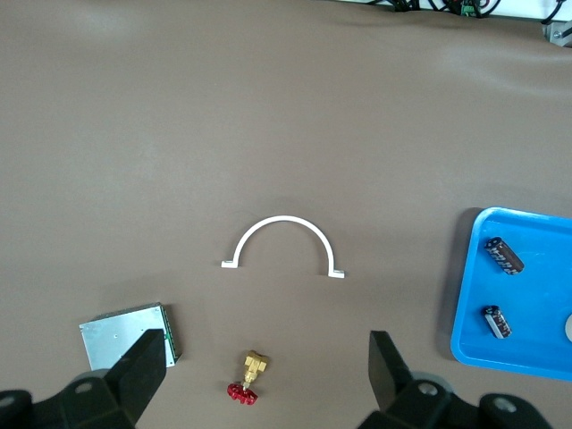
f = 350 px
- I need the approach-axis distance from the fingertips to the white curved clip.
A. 213 mm
B. 118 mm
C. 385 mm
- C
- does the gripper need to shift left to line up with the white curved clip
A. No
B. Yes
- B
